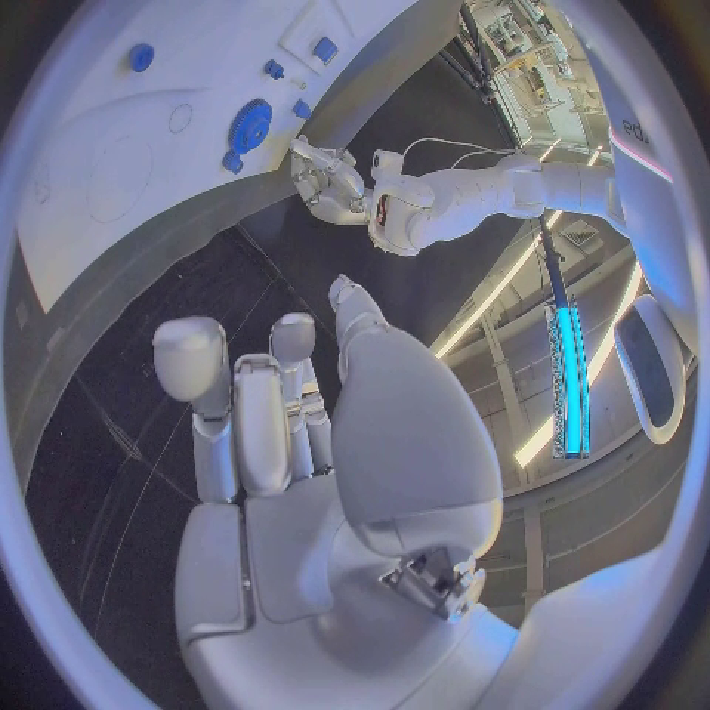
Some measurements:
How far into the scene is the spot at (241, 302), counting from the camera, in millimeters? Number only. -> 761
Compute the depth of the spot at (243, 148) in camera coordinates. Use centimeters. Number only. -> 16.8
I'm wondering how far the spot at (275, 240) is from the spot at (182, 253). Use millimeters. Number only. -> 621
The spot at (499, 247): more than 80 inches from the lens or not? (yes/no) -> No
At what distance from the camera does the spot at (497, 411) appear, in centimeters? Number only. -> 206.5
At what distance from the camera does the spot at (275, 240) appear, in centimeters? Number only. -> 78.2
